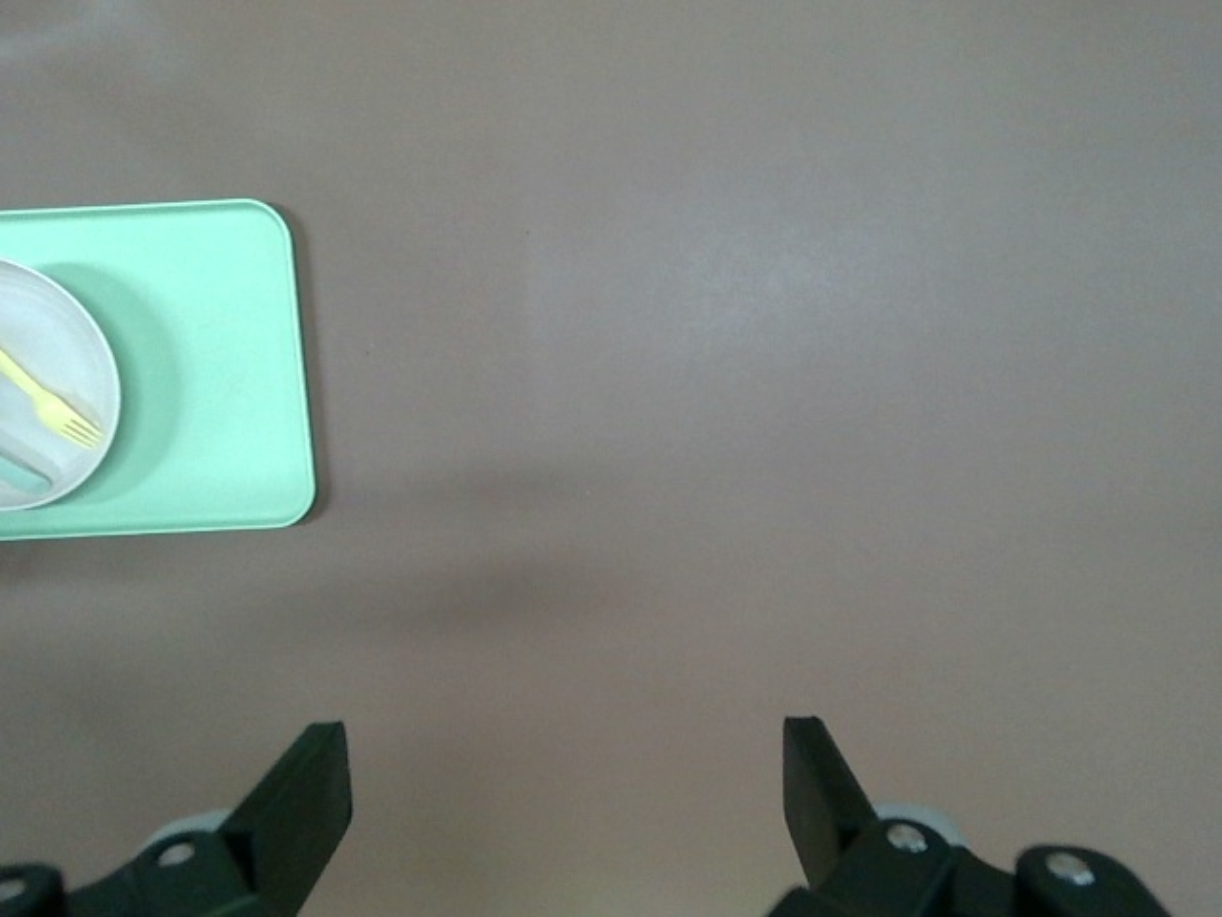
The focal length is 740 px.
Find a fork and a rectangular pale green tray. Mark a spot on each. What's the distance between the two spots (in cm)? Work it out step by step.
Fork: pixel (62, 419), depth: about 60.8 cm
Rectangular pale green tray: pixel (188, 285), depth: about 59.7 cm
Gap across the image: about 15.5 cm
Depth gap = 60.8 - 59.7 = 1.1 cm
Distance = sqrt(gap across the image^2 + depth gap^2) = sqrt(15.5^2 + 1.1^2) = 15.5 cm
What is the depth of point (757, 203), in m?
0.58
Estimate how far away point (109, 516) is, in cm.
62.3
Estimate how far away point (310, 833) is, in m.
0.13
